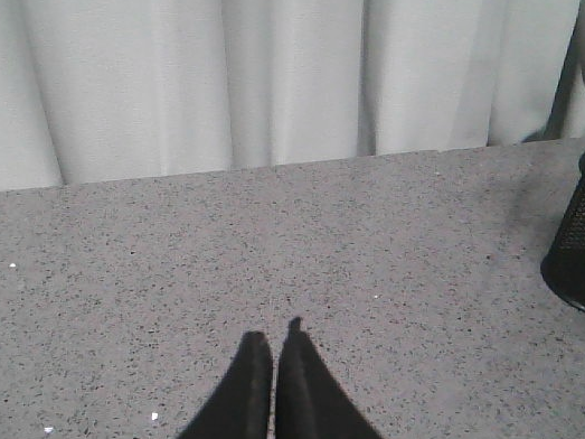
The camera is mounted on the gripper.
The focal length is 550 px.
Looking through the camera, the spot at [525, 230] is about 0.482 m away.
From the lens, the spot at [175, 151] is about 0.504 m away.
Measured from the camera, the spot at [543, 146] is 0.612 m away.
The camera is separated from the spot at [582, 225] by 0.387 m.
